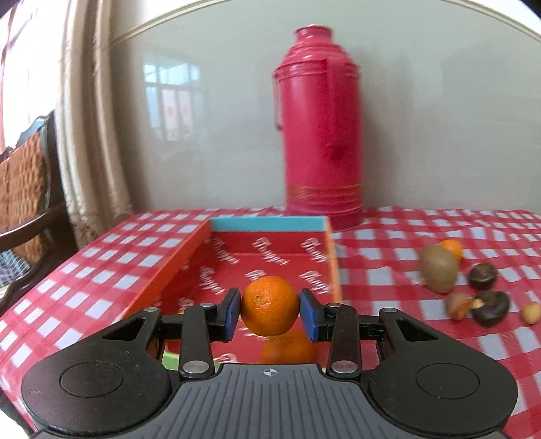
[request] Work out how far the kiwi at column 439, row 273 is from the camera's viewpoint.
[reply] Maybe 23.1 cm.
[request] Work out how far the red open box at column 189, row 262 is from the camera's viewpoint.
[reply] Maybe 29.4 cm.
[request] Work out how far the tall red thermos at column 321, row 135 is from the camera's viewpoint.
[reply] Maybe 36.0 cm.
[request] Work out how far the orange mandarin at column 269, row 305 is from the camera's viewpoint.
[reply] Maybe 12.6 cm.
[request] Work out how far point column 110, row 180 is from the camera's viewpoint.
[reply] Maybe 57.6 cm.
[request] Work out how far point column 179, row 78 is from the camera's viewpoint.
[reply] Maybe 51.2 cm.
